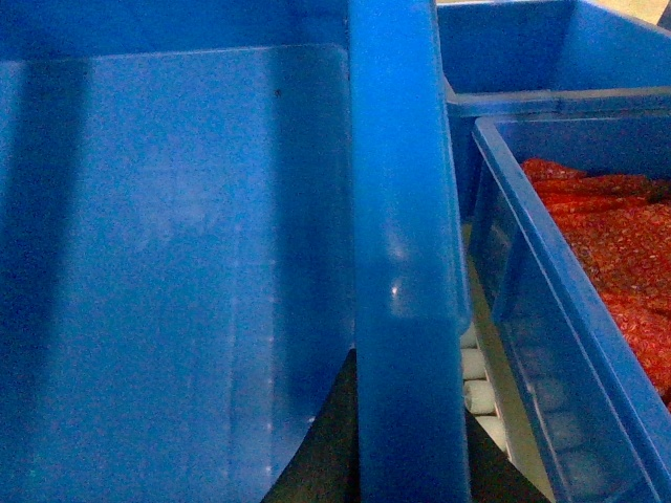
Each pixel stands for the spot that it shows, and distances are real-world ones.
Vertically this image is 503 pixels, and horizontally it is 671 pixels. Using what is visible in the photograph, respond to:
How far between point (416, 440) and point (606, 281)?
1.228 ft

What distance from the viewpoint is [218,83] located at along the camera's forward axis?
0.896ft

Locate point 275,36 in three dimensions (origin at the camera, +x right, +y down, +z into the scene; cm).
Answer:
(-4.4, -14.7, 27.3)

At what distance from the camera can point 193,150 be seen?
0.258m

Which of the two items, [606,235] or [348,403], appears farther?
[606,235]

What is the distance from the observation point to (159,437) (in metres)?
0.205

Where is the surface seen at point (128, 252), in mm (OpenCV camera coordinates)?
(-123, -5, 241)

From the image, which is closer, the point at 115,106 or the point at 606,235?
the point at 115,106

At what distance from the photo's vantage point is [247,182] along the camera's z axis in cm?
25.1

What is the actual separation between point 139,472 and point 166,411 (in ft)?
0.095

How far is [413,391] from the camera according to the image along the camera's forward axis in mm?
65

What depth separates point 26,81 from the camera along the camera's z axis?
278 mm

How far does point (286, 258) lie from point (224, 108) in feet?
0.363

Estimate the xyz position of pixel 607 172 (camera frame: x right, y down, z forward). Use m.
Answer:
(0.294, -0.098, 0.463)

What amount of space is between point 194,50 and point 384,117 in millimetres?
261

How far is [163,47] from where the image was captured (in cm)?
28.0

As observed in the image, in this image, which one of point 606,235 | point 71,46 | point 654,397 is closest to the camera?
point 654,397

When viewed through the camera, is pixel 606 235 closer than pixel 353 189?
No

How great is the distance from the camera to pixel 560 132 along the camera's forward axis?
0.438 metres

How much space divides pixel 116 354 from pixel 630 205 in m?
0.478

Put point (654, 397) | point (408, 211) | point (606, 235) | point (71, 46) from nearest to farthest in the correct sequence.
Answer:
point (408, 211)
point (654, 397)
point (71, 46)
point (606, 235)

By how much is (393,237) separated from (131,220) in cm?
22.5

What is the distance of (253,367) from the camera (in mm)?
214
